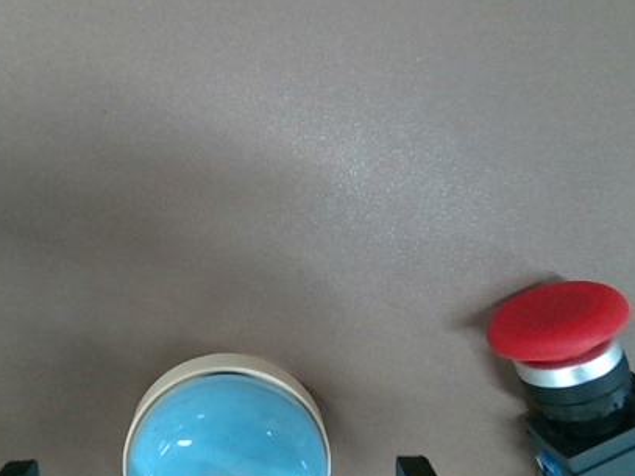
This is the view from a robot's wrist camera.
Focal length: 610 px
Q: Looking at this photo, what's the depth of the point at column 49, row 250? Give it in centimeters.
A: 17.6 centimeters
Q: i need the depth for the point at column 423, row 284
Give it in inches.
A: 7.6 inches
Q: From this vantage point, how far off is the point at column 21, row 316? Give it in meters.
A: 0.177 meters
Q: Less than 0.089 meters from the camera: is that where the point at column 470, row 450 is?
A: No
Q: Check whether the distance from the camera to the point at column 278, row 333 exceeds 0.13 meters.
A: Yes
